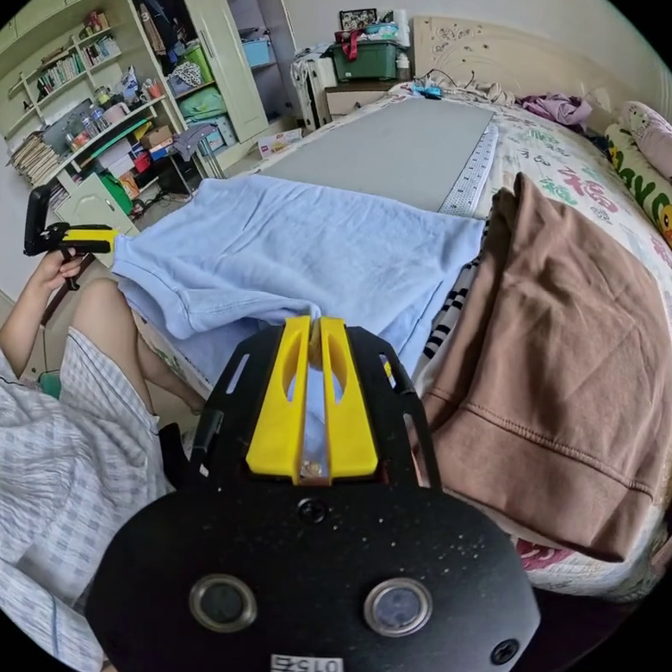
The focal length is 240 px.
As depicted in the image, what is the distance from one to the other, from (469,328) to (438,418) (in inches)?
4.09

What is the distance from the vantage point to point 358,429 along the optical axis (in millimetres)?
70

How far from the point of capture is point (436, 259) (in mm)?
290

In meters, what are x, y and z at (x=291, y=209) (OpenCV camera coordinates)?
(-0.072, -0.210, 0.364)

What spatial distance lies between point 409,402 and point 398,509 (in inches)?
1.48

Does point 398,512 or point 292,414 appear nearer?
point 398,512

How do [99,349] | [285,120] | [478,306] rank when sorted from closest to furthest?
[478,306], [99,349], [285,120]

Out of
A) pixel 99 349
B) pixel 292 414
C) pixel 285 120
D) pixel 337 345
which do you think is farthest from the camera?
pixel 285 120

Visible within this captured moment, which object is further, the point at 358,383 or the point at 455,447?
the point at 455,447

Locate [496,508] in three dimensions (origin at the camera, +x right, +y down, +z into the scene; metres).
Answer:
(0.141, 0.148, 0.152)

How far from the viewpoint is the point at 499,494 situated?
0.156m

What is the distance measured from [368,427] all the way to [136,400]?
551mm

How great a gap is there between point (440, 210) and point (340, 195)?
0.186 metres

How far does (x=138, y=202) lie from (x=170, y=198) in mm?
403

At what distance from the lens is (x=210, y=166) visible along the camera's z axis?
5.739ft

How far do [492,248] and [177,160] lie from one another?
2.285 meters

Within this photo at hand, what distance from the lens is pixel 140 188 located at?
1632mm

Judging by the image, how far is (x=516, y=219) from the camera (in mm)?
260

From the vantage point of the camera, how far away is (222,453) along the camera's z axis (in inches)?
2.35

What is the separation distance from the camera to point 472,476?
171 millimetres

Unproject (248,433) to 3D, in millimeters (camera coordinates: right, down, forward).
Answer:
(-26, 29, 66)

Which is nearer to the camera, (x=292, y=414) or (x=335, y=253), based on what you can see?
(x=292, y=414)

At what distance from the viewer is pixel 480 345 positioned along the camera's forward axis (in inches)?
9.04
